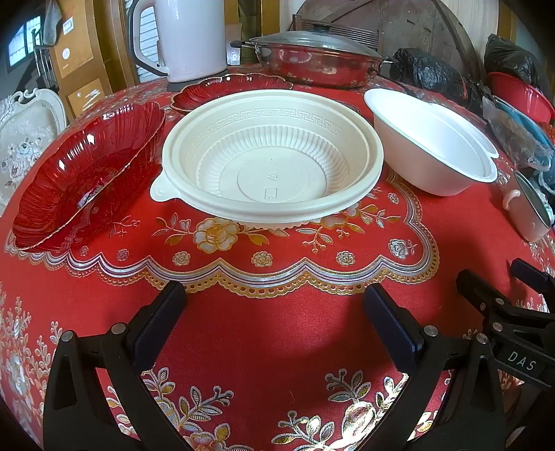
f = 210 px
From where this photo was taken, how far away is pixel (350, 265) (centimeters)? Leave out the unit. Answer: 12.5
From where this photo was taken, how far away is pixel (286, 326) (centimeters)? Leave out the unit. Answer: 10.4
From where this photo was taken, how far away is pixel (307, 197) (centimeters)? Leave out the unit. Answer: 15.4
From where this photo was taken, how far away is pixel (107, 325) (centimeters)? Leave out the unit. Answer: 9.5
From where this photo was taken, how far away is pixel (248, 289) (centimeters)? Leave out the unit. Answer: 11.6
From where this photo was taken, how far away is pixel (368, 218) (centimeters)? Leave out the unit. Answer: 14.6
